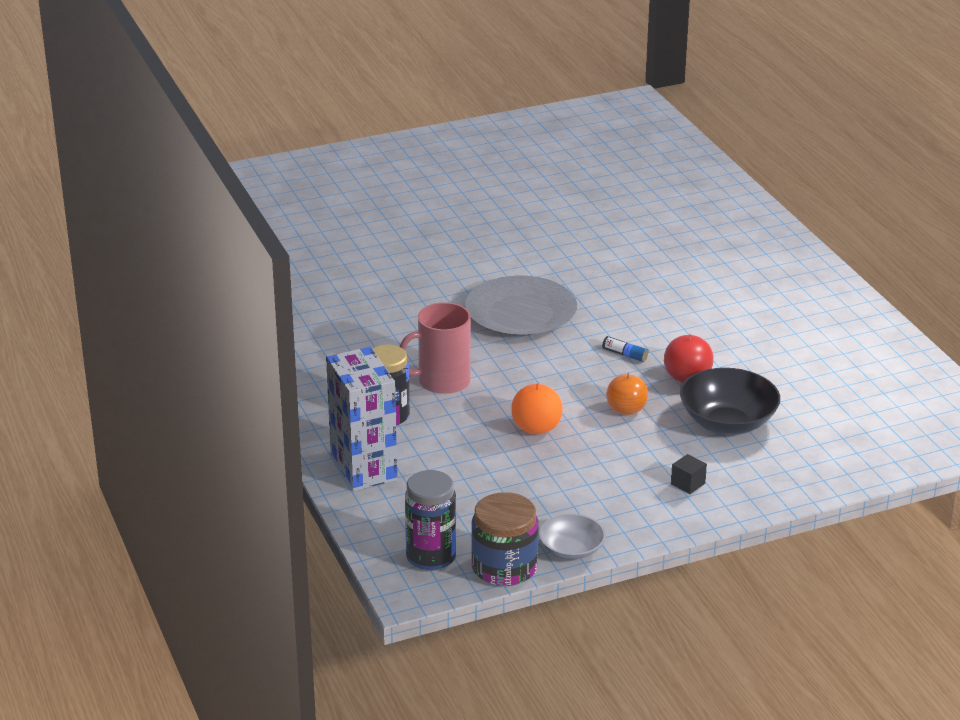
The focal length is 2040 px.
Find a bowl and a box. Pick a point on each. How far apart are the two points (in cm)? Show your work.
Bowl: pixel (572, 535), depth: about 276.7 cm
Box: pixel (362, 418), depth: about 279.5 cm
Gap across the image: about 32.7 cm
Depth gap = 279.5 - 276.7 = 2.8 cm
Straight-line distance = sqrt(gap across the image^2 + depth gap^2) = sqrt(32.7^2 + 2.8^2) = 32.8 cm
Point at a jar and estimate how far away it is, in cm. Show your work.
Position in the image: (430, 520)
Opposite edges: (430, 470), (430, 570)
Apparent span = 570 - 470 = 100 px
Real span: about 13.5 cm
Depth = focal length * real span / apparent span = 2040 * 13.5 / 100 = 275.4 cm
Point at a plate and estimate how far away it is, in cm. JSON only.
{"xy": [521, 304], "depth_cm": 326.3}
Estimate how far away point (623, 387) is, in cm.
298.0
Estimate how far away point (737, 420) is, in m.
2.994
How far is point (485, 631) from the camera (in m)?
3.592
